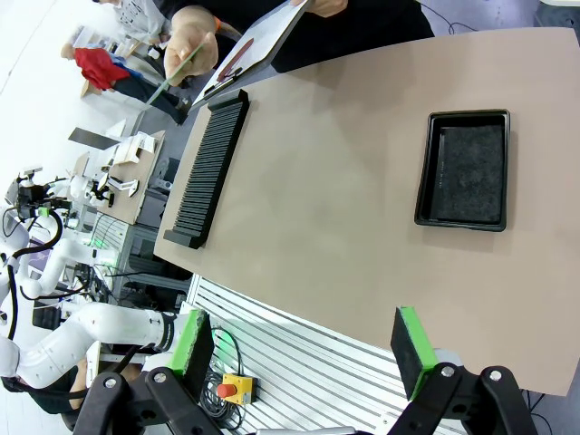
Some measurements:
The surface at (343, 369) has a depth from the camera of 65 centimetres.
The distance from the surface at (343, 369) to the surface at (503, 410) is 64 centimetres.
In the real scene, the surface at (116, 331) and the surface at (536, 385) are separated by 92 centimetres, point to point.
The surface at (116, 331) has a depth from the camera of 76 centimetres.
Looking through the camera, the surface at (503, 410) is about 7 centimetres away.
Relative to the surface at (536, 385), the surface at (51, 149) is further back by 339 centimetres.
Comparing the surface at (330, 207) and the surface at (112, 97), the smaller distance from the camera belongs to the surface at (330, 207).
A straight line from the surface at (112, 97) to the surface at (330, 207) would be 501 centimetres long.
